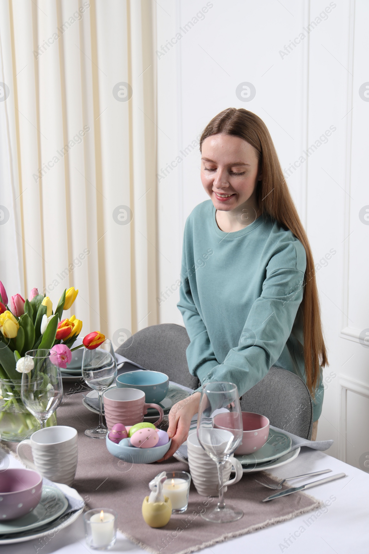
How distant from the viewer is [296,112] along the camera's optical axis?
6.69 feet

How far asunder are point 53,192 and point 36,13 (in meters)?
0.91

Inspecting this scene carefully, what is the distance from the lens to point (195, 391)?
110 cm

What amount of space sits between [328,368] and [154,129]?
1.85 meters

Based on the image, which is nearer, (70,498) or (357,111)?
(70,498)

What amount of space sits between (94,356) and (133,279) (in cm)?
204

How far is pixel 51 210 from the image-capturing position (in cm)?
267

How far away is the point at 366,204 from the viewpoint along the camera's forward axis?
1.78m

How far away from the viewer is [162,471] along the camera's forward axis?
0.90 m

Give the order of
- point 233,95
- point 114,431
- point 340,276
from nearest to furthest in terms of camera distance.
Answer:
point 114,431
point 340,276
point 233,95

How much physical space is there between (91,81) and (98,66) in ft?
0.41

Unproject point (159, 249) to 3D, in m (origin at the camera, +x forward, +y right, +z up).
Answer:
(3.21, -0.17, 0.18)

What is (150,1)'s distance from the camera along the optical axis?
2.96 meters

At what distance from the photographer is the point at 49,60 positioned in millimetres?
2570

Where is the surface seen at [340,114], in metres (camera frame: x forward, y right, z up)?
(1.85, 0.58, 0.61)

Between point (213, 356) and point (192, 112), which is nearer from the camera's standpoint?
point (213, 356)

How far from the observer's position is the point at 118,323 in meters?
3.00

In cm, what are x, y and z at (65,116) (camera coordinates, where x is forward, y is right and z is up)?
(271, -65, 88)

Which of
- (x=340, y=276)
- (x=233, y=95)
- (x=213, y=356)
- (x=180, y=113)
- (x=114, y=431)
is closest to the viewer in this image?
(x=114, y=431)

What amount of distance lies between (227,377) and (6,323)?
480 mm

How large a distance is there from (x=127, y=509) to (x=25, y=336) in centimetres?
46

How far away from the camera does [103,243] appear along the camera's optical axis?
2957 millimetres

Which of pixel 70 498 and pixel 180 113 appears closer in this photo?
pixel 70 498
